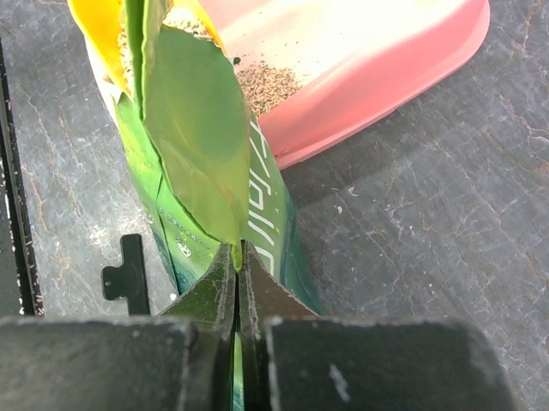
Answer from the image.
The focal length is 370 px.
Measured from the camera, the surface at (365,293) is 388 mm away.
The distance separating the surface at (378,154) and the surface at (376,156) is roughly 3 mm.
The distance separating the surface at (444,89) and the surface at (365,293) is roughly 246 mm.
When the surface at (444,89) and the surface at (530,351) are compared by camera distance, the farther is the surface at (444,89).
